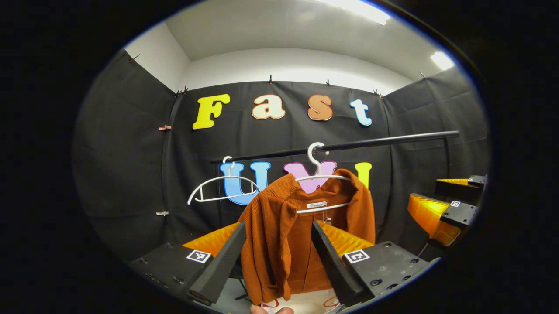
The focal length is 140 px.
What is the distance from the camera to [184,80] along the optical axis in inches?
47.57

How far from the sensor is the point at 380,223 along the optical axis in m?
0.832

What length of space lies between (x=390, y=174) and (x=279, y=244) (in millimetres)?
1096

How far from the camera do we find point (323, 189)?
37.2 centimetres

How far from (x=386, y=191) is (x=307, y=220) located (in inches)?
37.14

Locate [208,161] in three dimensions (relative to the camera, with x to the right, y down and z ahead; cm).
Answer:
(-48.6, 1.0, 86.6)

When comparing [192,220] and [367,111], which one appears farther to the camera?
[367,111]

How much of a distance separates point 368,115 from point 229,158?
1.104m

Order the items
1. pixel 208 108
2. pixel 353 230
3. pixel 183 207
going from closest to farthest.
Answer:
pixel 353 230
pixel 183 207
pixel 208 108

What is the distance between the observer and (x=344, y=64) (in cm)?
126.1

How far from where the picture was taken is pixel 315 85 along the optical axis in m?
1.012

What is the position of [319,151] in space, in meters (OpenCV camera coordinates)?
(0.102, -0.027, 0.346)

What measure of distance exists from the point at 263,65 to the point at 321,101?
3.005ft

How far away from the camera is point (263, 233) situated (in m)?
0.296

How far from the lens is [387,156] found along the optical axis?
889 mm

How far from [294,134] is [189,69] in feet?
6.102

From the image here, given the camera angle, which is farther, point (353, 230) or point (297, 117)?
point (297, 117)

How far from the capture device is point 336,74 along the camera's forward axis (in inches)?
48.80

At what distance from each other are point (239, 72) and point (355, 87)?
1.284 metres

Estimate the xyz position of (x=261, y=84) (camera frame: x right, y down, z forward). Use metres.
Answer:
(-0.145, -0.715, 0.994)

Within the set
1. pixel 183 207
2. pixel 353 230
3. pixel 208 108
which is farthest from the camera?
pixel 208 108

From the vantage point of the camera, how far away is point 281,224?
263 mm
